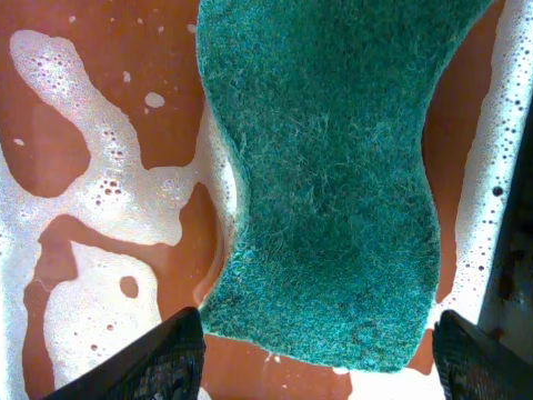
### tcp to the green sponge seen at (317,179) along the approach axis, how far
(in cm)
2 centimetres.

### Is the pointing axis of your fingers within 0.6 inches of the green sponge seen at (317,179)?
No.

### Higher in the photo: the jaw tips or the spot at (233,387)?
The jaw tips.

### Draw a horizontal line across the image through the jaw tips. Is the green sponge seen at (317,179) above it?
Yes.

